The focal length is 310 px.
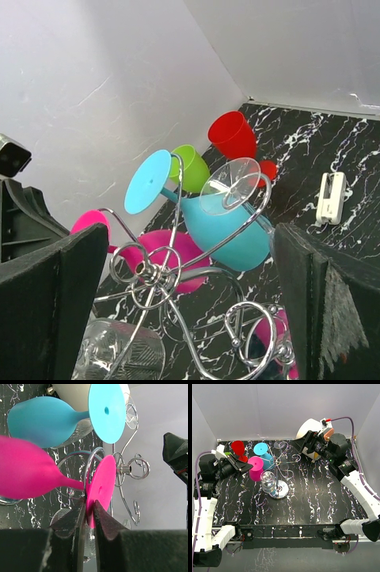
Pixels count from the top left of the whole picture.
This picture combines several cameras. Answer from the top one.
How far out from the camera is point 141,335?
315 mm

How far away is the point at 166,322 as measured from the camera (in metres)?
0.639

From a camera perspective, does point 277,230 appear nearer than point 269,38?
Yes

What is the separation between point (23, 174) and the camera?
0.690m

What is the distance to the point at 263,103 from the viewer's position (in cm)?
86.7

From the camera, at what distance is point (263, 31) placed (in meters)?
0.676

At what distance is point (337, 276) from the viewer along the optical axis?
8.0 centimetres

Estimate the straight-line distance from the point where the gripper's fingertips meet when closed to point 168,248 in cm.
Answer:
14.2

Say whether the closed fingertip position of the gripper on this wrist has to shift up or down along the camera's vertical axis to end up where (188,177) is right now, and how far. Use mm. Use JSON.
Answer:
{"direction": "up", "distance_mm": 43}

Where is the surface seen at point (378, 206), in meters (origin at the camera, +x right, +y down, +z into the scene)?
(0.322, 0.028, 0.513)

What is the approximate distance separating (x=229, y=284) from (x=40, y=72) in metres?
0.572

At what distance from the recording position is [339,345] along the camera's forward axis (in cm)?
7.9

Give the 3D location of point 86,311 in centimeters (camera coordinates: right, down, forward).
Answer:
(-4.0, 4.7, 12.2)

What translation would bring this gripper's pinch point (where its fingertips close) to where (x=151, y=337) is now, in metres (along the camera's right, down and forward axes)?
(-0.041, 0.138, 0.180)

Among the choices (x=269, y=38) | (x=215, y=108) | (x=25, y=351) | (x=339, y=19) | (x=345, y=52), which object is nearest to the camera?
(x=25, y=351)

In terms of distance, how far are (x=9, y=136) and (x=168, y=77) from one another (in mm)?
389

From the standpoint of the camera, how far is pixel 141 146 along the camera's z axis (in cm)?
81.9

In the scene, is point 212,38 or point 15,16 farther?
point 212,38

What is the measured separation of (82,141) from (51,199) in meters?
0.150

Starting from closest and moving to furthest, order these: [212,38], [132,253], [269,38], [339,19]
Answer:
[132,253] → [339,19] → [269,38] → [212,38]

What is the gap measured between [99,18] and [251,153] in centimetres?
43.5

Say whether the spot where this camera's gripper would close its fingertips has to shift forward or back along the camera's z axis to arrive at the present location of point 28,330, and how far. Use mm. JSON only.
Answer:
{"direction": "back", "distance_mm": 68}

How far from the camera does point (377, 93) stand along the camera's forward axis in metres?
0.597

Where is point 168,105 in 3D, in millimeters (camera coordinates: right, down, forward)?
(-56, -223, 824)

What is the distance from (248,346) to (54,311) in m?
0.466

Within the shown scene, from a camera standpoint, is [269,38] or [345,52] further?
[269,38]
